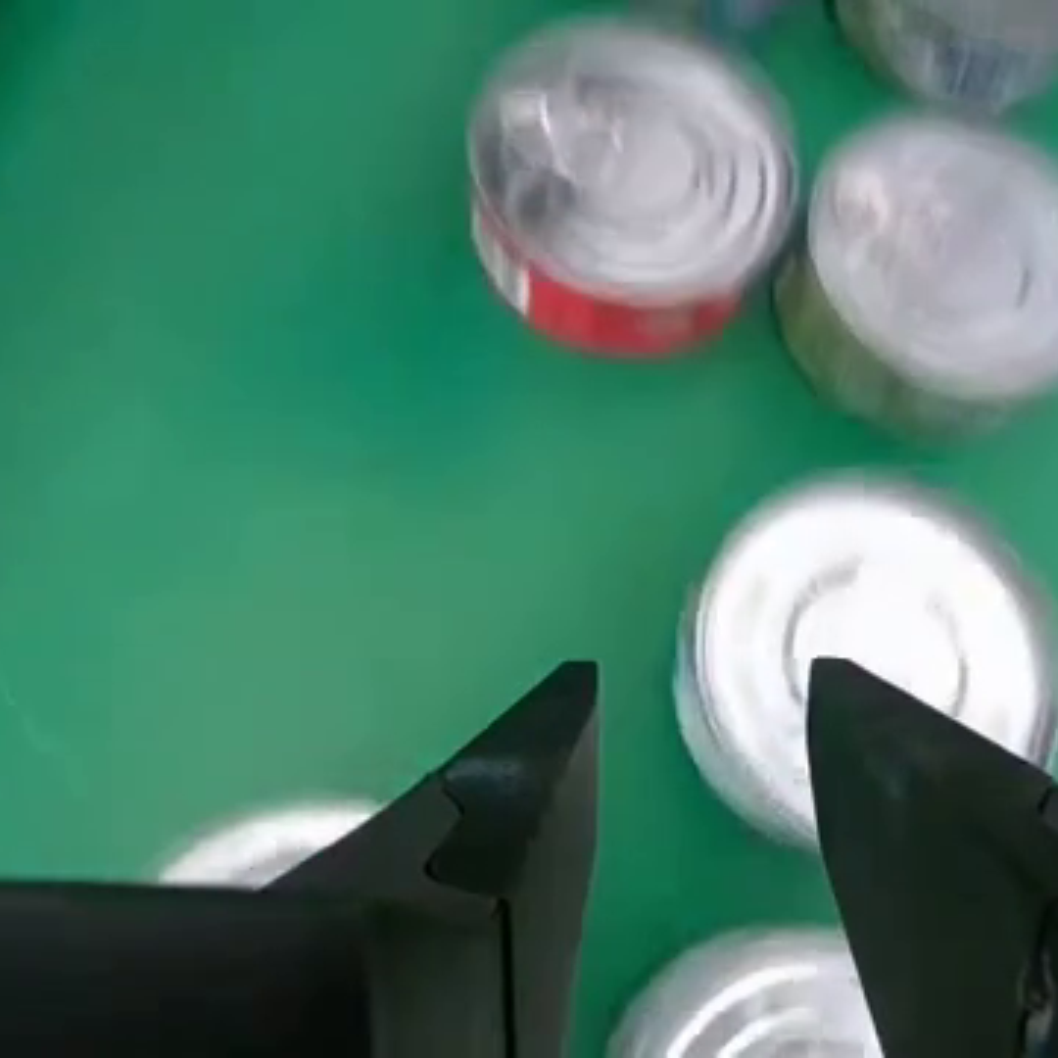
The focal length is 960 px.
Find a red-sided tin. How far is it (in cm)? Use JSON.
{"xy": [627, 177], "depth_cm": 24.2}
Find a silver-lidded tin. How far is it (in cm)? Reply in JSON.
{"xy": [871, 636], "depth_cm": 21.0}
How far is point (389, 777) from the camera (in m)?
0.215
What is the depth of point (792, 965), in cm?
18.7
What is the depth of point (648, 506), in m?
0.244
